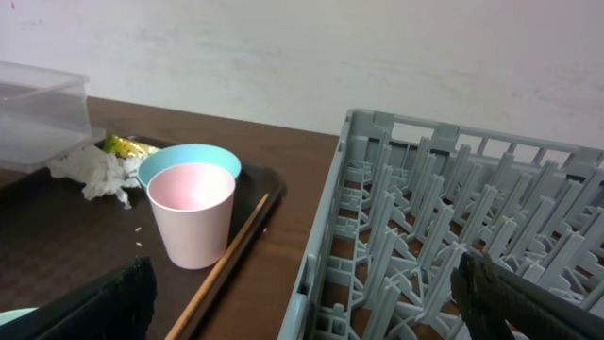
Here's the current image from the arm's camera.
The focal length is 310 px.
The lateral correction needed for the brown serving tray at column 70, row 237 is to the left.
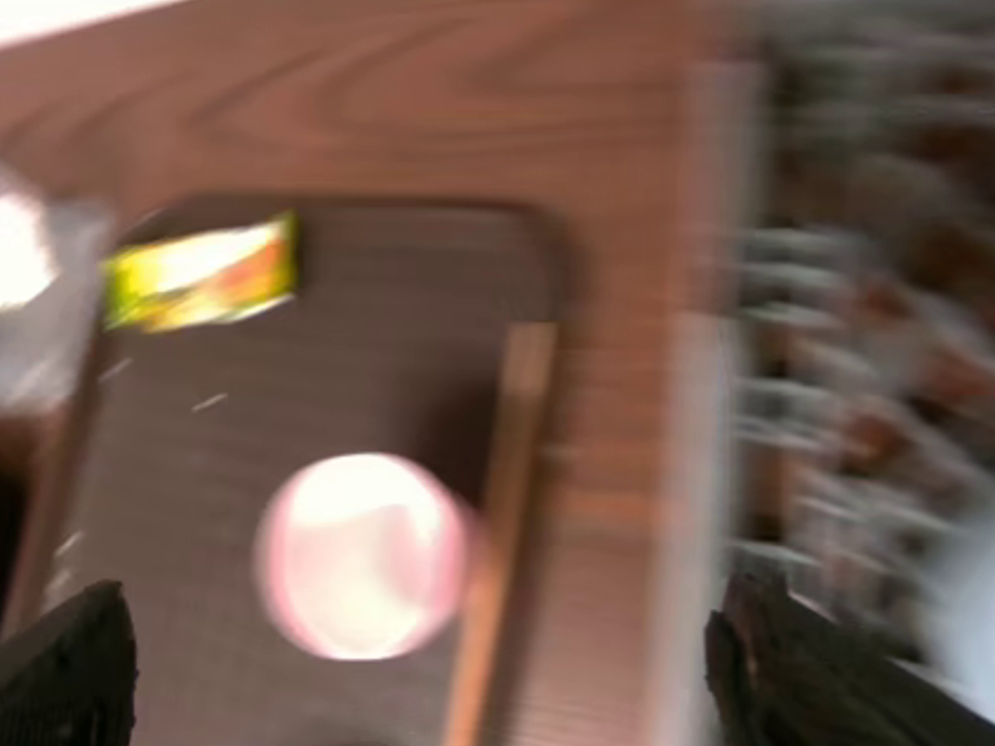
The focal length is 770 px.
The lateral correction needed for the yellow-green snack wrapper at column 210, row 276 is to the left.
